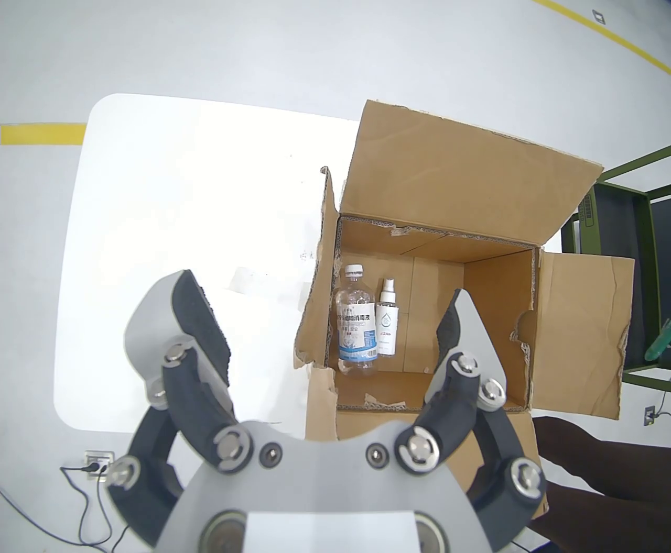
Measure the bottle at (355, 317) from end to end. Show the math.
Actual size ≈ 17.5 cm
Edge pixels: (353, 264), (358, 372)
Apparent size = √((358 - 353)² + (372 - 264)²) = 108 px
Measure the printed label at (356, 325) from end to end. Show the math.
Actual size ≈ 9.0 cm
Edge pixels: (355, 304), (358, 362)
Apparent size = √((358 - 355)² + (362 - 304)²) = 58 px
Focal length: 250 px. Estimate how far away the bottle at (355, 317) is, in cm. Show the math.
Distance = focal length × actual size / apparent size = 250 × 17.5 / 108 = 40.5 cm
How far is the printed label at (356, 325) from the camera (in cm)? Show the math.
Distance = focal length × actual size / apparent size = 250 × 9.0 / 58 = 38.8 cm
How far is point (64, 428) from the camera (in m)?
0.854
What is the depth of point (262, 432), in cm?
6.1
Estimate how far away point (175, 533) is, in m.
0.048
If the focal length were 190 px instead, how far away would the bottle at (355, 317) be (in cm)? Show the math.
Distance = focal length × actual size / apparent size = 190 × 17.5 / 108 = 30.8 cm
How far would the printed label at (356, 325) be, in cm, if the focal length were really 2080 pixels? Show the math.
Distance = focal length × actual size / apparent size = 2080 × 9.0 / 58 = 322.8 cm
